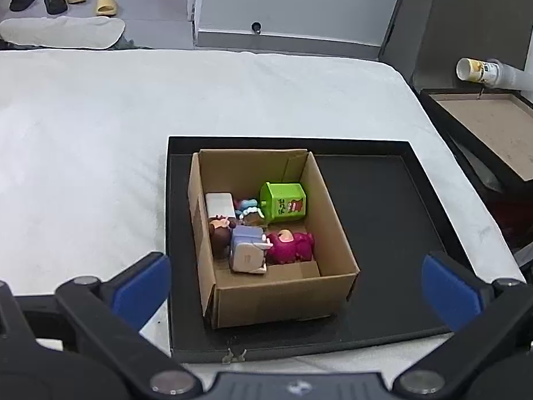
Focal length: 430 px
> For the white bed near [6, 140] and the cardboard box, whose distance to the camera is larger?
The white bed
> Of the green block and the black tray, which one is farther from the camera?
The black tray
> Is the breadth of the green block smaller than 2cm? Reply YES or NO.
NO
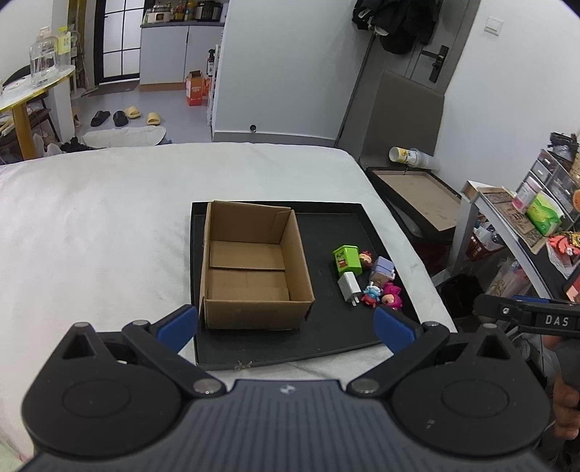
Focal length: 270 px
> For the green block and the black tray, whose distance to the camera is larger?
The green block
